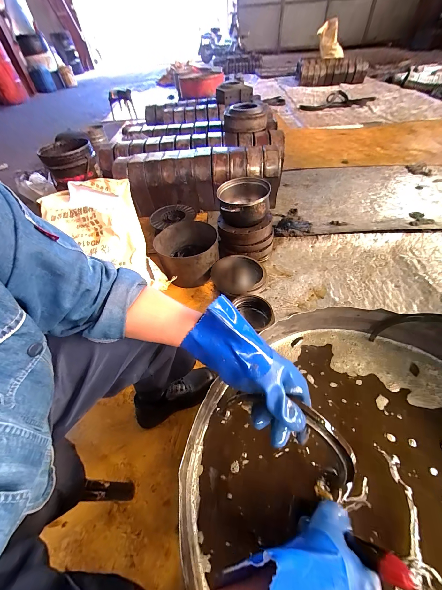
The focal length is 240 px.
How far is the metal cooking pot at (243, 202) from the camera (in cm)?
97.6
